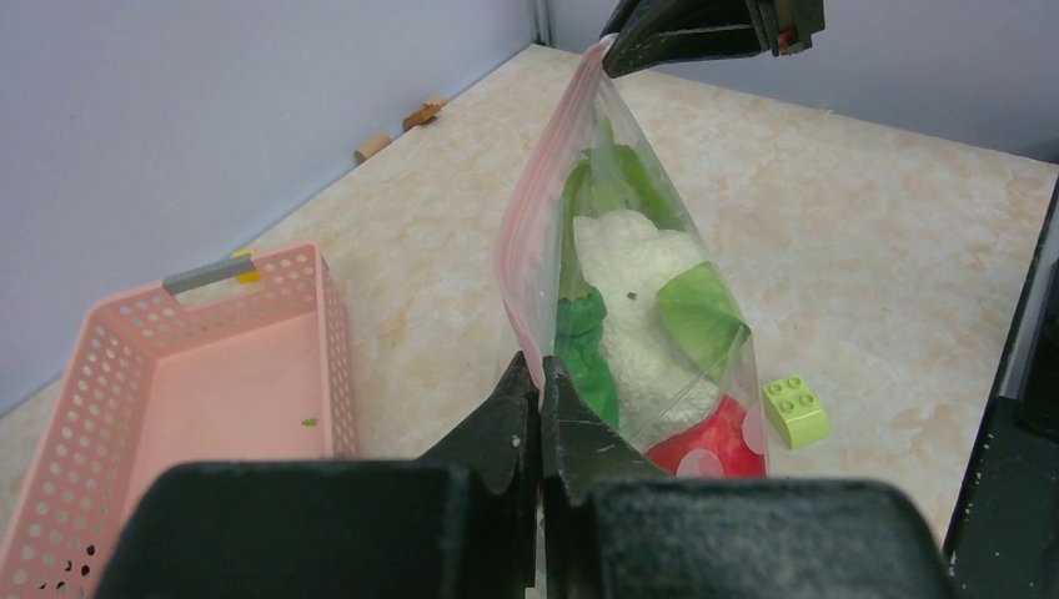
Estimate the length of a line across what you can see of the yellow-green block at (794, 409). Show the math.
Real span ≈ 5.0 cm
Edge pixels: (779, 379), (810, 442)
Span in pixels = √((810 − 779)² + (442 − 379)²) = 70 px
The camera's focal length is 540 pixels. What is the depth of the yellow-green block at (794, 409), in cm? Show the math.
Depth = focal length × real span ÷ span in pixels = 540 × 5.0 ÷ 70 = 38.6 cm
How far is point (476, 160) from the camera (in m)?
0.691
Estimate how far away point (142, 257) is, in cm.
58.6
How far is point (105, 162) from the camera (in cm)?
52.6
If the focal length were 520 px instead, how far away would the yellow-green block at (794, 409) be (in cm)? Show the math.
Depth = focal length × real span ÷ span in pixels = 520 × 5.0 ÷ 70 = 37.1 cm
